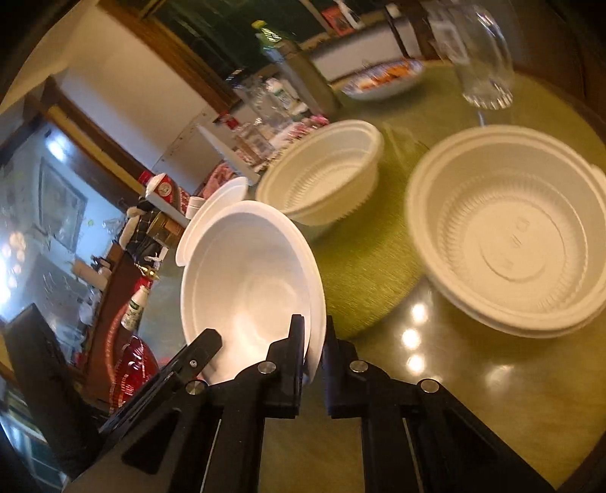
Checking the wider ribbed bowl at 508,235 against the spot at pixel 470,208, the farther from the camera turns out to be the spot at pixel 470,208.
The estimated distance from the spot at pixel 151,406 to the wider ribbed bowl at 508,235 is 235mm.
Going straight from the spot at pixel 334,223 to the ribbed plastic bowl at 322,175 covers 82mm.
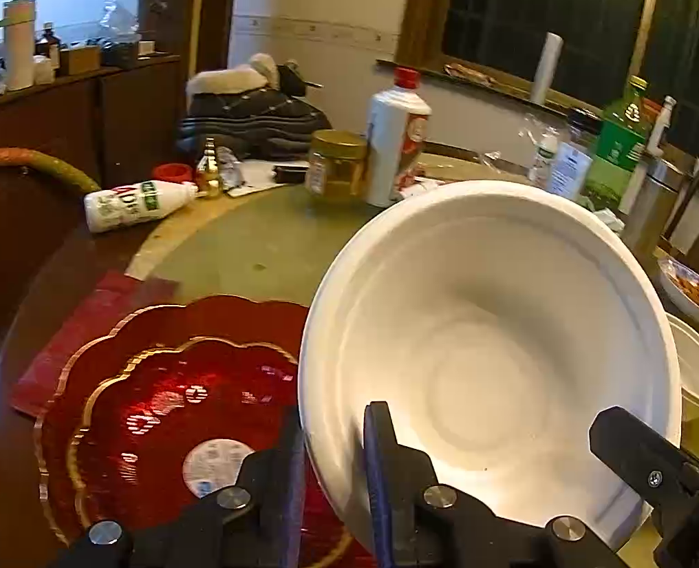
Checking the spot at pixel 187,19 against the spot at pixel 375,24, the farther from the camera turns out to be the spot at pixel 375,24.
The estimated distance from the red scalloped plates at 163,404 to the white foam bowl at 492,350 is 187mm.
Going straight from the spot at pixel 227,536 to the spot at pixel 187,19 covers 1709mm.
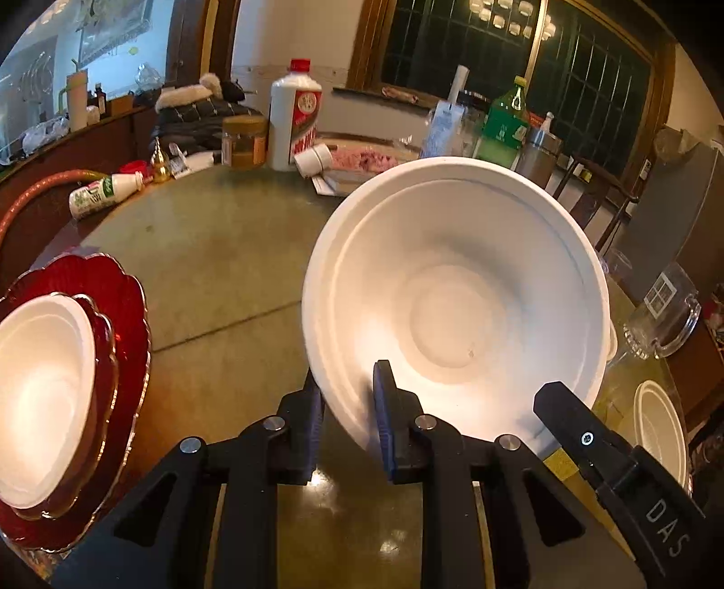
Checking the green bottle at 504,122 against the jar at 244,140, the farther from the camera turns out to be the green bottle.
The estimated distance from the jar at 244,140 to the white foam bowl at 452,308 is 369mm.
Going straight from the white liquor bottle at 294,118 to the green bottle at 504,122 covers 486mm.
